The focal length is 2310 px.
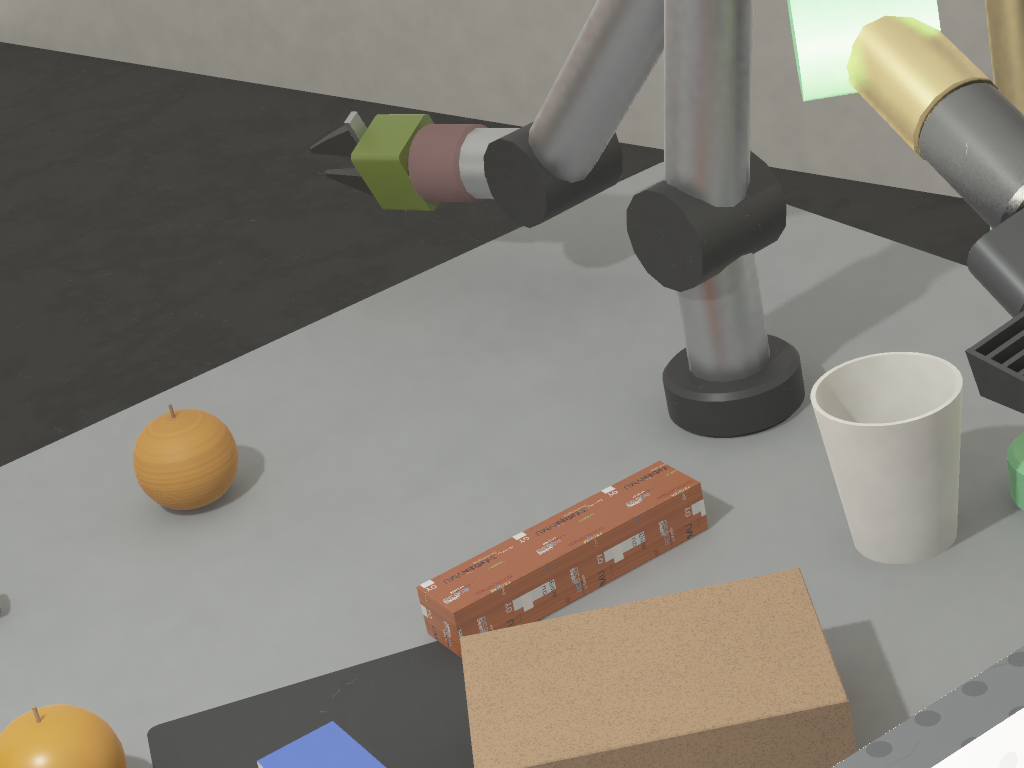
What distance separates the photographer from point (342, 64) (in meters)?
4.744

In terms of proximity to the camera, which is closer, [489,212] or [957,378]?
[957,378]

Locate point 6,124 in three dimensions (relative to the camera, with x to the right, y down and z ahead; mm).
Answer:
(-1106, -568, 5051)

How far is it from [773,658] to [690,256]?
0.365 metres

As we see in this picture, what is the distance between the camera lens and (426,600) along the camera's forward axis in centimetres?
140.7

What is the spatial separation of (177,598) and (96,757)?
0.250 metres

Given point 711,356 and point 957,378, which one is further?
point 711,356

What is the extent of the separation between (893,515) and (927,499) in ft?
0.073

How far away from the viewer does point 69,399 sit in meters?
3.756

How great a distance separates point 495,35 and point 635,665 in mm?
3244

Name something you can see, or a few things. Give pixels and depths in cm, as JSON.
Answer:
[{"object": "box", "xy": [565, 556], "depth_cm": 141.5}]

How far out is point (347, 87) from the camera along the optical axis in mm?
4768

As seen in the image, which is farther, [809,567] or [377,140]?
[377,140]

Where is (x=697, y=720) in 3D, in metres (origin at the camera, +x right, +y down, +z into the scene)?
(0.096, 0.174, 1.191)

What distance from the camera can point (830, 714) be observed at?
118.6 cm

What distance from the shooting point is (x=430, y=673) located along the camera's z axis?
1.391 m

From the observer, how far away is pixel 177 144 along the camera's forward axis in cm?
473.1

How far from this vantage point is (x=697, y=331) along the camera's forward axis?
1562 millimetres
